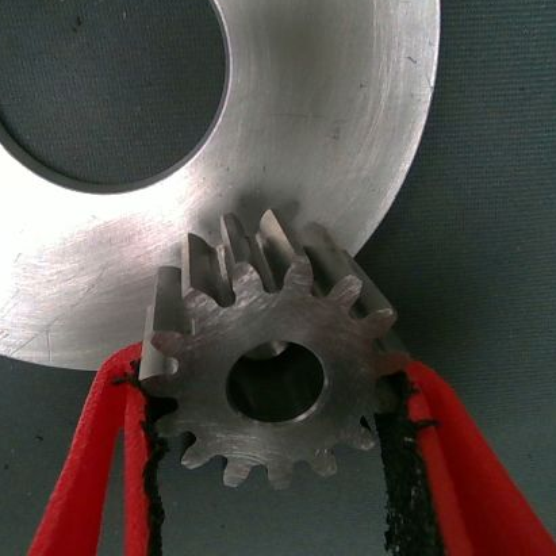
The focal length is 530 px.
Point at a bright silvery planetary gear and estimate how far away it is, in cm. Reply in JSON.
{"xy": [267, 329], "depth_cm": 7.9}
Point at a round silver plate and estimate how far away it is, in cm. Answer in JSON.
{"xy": [33, 268], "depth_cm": 11.8}
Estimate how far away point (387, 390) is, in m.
0.084
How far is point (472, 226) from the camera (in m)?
0.132
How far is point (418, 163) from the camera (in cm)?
12.3
